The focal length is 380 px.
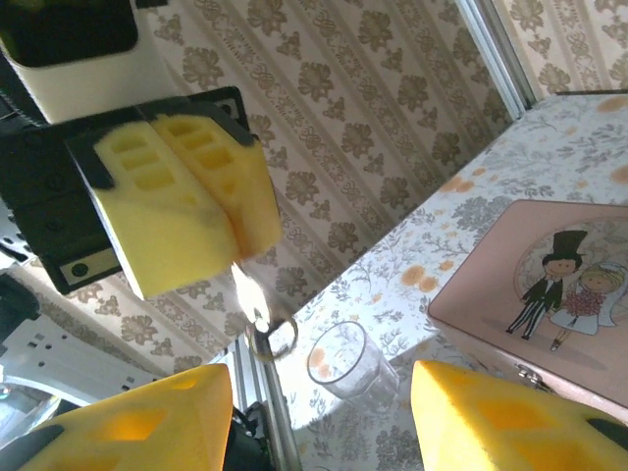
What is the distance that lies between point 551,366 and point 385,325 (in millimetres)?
284

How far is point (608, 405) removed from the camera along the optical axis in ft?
0.804

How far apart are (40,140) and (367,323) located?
51.2 cm

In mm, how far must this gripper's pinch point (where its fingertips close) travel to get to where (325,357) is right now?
386

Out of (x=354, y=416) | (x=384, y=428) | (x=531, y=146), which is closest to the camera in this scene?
(x=384, y=428)

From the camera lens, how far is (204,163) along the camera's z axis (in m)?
0.114

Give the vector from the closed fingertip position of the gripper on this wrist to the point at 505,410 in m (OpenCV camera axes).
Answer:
(0.034, -0.003, -0.022)

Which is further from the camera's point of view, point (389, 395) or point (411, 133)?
point (411, 133)

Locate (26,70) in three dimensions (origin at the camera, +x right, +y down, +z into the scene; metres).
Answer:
(-0.097, -0.055, 0.126)

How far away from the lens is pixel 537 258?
362mm

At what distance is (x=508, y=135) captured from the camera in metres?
0.709

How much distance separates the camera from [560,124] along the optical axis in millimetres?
634

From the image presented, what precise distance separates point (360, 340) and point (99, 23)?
397 millimetres

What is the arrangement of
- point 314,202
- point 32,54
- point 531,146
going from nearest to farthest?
point 32,54, point 531,146, point 314,202

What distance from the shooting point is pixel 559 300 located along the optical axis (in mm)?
317

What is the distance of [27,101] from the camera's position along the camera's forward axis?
0.182 m

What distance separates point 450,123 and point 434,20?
0.195m

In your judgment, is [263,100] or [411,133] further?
[411,133]

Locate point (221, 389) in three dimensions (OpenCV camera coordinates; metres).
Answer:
(-0.021, 0.034, 0.085)

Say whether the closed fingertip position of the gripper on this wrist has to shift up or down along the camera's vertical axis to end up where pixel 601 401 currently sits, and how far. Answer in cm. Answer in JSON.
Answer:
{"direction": "down", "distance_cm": 7.4}

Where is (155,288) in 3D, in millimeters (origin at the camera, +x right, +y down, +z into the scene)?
(-45, 15, 107)

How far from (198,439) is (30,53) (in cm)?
13.1

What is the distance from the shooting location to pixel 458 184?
0.697 meters

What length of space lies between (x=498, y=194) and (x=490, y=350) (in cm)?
34.7

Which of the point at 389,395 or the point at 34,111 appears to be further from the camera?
the point at 389,395

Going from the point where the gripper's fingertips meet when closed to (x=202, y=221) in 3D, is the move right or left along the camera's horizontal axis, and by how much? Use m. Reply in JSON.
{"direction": "left", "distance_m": 0.029}

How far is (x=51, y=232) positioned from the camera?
5.55 inches
